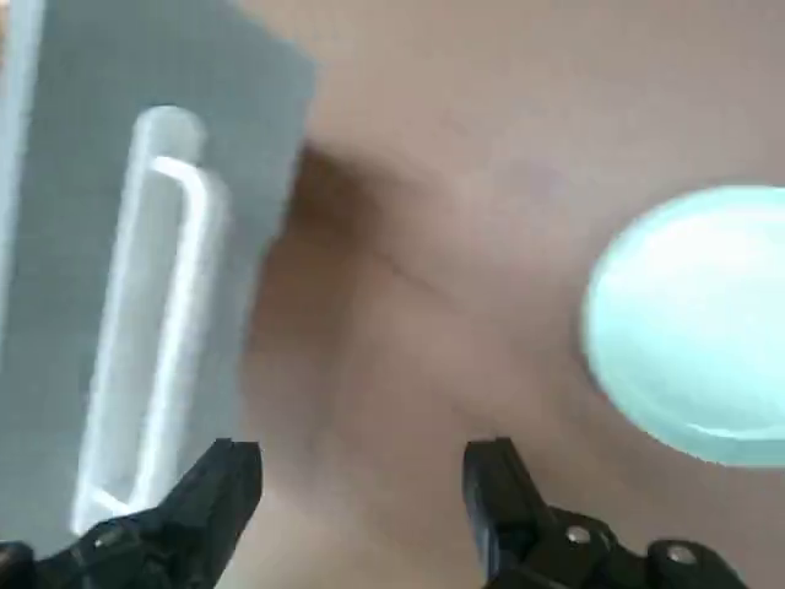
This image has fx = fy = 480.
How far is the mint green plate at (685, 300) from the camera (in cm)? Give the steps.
Physical size: about 18.1 cm
Edges: (683, 196), (683, 450)
Size in pixels = 450 - 196 = 254 px
Distance from the camera = focal length * physical size / size in pixels = 480 * 18.1 / 254 = 34.2 cm
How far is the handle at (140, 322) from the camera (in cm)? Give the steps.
Physical size: about 4.4 cm
Edges: (103, 316), (205, 333)
Size in pixels = sqrt((205 - 103)^2 + (333 - 316)^2) = 103 px
Distance from the camera = focal length * physical size / size in pixels = 480 * 4.4 / 103 = 20.5 cm
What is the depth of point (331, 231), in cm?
46.3
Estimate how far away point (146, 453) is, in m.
0.21
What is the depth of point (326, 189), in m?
0.46
